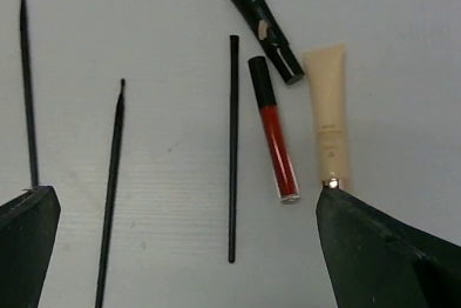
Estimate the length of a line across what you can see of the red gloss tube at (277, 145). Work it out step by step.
True span ~ 10.2 cm
Edge pixels: (257, 58), (290, 201)
Span in pixels = sqrt((290 - 257)**2 + (201 - 58)**2) = 147 px
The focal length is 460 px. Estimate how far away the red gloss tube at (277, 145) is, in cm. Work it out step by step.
Depth = focal length * true span / span in pixels = 460 * 10.2 / 147 = 31.9 cm
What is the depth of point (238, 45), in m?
0.342
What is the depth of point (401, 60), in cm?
33.0
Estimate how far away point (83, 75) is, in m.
0.345
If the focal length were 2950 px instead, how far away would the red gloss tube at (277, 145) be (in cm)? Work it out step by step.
Depth = focal length * true span / span in pixels = 2950 * 10.2 / 147 = 204.7 cm
